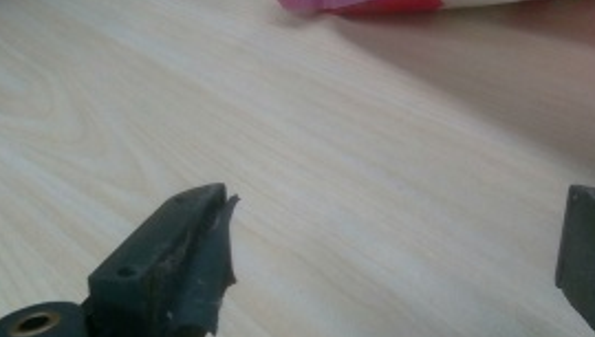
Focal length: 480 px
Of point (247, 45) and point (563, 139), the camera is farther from point (247, 45).
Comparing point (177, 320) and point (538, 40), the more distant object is point (538, 40).
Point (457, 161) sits 151 mm from the camera.
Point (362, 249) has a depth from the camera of 144 mm.
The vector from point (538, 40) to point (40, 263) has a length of 198 mm.
